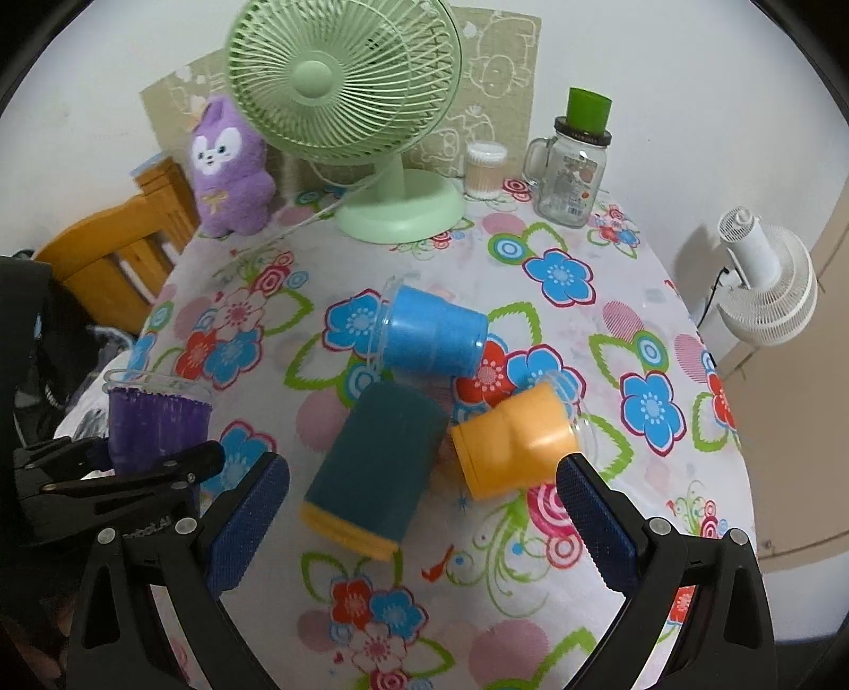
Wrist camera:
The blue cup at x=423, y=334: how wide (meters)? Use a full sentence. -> The blue cup at x=423, y=334 measures 0.079 m across.
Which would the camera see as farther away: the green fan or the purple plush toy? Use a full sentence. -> Of the green fan and the purple plush toy, the camera is farther from the purple plush toy.
